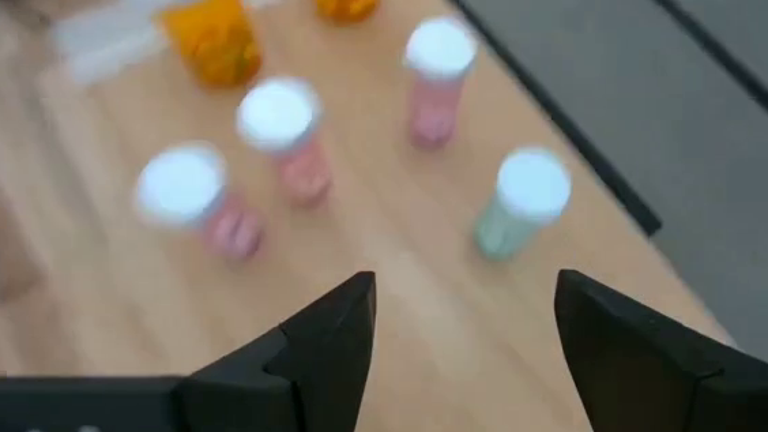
sideways and vertical correction to aim the gripper at the green bottle at pixel x=520, y=202? A rough figure will do. Spell it out.
One inch right / zero inches up.
Forward gap along the gripper's pointing direction between gripper tips and the green bottle at pixel x=520, y=202? A rough figure will do. Spell it out.
Two inches.
